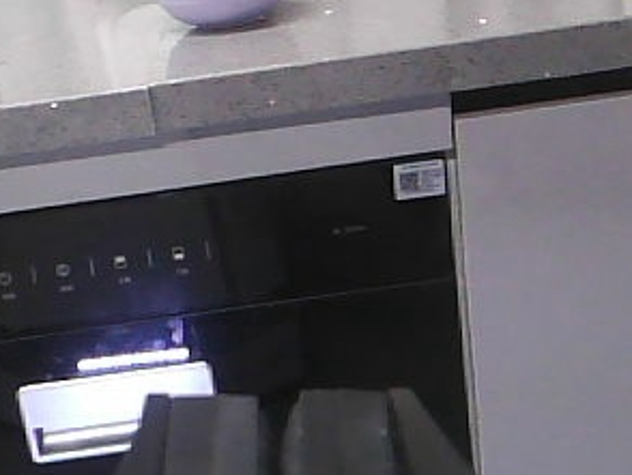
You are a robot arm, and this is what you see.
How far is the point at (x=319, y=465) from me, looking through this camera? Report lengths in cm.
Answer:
~9.9 cm
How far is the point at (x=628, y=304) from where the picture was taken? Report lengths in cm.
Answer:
~89.4 cm
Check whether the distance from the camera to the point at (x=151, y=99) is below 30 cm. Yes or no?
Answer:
No
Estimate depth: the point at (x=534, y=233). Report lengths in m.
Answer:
~0.864 m
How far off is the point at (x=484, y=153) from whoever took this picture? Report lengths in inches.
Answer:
~32.9 in
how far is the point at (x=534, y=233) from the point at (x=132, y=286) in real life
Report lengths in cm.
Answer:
~32.8 cm
